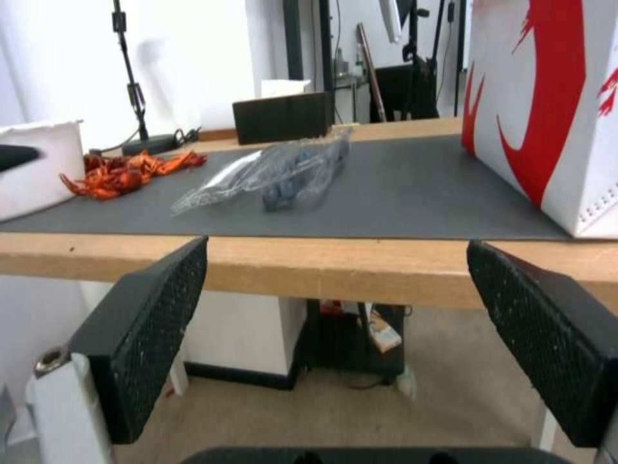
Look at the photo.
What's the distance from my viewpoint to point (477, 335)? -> 1342 millimeters
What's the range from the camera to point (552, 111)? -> 242 millimeters
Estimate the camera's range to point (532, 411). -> 1038 millimeters
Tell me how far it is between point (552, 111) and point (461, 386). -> 1089 millimeters
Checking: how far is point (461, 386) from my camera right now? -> 1144 millimeters
